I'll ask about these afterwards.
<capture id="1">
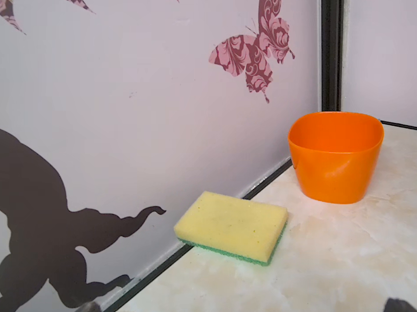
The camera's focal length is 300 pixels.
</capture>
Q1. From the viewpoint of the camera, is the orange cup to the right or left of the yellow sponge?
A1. right

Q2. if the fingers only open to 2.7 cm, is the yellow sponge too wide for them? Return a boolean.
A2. true

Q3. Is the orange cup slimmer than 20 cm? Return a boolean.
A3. true

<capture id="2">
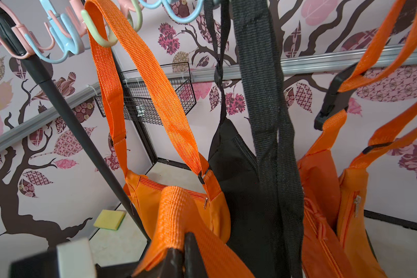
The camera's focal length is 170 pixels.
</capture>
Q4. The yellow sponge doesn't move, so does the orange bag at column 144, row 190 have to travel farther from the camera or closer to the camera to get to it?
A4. farther

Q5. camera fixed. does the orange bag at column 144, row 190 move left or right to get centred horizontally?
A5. right

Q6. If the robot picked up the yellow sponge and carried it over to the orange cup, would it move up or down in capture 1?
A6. up

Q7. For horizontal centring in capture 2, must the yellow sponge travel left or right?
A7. right

